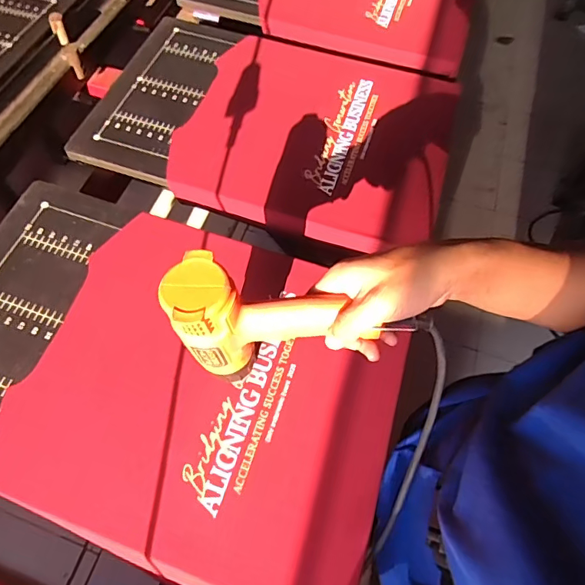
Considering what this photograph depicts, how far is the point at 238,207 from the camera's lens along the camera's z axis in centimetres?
73.0

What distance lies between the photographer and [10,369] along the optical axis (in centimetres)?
55.2

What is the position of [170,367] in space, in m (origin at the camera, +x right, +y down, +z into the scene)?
(-0.161, 0.096, 0.591)

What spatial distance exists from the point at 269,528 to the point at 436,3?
1107 millimetres

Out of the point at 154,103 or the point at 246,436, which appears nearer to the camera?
the point at 246,436

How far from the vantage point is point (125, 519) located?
0.498m

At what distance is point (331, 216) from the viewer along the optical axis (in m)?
0.714

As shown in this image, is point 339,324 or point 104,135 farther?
point 104,135

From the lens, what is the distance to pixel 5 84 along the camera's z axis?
2.675 ft

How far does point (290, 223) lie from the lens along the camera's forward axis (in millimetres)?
715

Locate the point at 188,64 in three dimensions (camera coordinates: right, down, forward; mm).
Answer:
(-204, -441, 873)

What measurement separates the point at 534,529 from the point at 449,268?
0.579 ft

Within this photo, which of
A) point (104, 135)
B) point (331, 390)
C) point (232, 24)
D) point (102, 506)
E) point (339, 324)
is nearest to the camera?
point (339, 324)

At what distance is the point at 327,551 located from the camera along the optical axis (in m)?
0.509

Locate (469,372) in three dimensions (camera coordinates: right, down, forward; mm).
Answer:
(293, 134, 816)

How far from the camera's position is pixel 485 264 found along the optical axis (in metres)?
0.369

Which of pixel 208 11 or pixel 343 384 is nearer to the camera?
pixel 343 384

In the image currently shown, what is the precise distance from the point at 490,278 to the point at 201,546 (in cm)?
38.5

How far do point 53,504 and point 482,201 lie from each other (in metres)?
2.065

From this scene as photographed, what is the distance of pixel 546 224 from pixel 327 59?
143.2 cm

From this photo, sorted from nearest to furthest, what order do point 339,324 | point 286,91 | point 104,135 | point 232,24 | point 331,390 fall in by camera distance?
point 339,324, point 331,390, point 104,135, point 286,91, point 232,24

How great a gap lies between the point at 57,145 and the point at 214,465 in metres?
1.387

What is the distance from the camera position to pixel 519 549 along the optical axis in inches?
11.76
